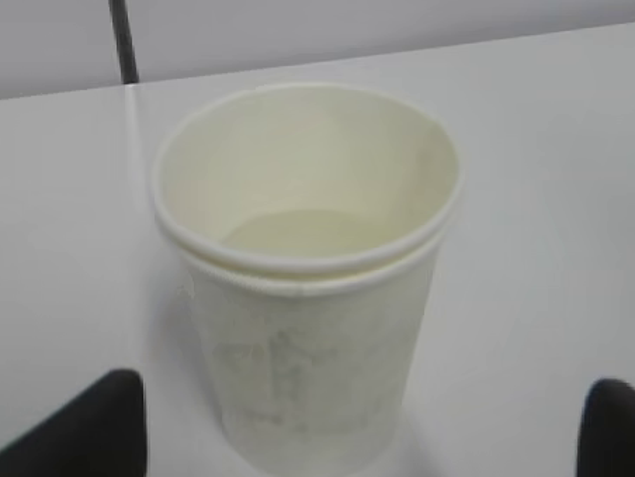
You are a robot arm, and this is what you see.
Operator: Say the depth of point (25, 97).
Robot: 0.363 m
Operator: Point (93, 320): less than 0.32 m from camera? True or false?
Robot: true
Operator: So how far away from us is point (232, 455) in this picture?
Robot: 0.189 m
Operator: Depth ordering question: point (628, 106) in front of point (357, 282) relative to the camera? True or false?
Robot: false
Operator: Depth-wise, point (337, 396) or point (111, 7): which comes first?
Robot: point (337, 396)
